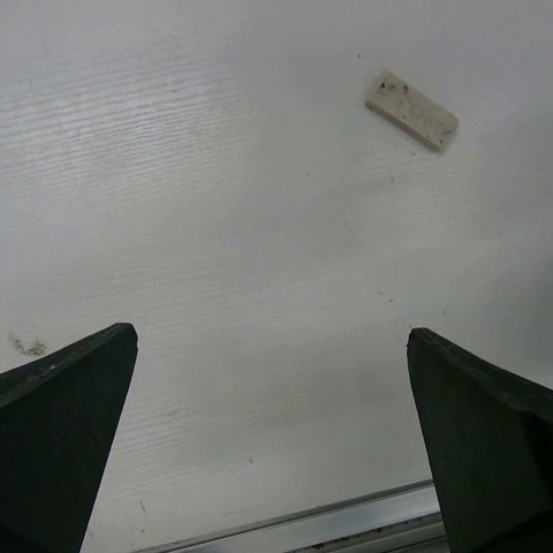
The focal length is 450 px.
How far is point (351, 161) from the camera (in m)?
0.268
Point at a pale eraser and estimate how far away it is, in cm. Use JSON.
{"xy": [394, 98], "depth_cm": 25.8}
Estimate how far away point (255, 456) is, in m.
0.279
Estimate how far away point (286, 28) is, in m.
0.258
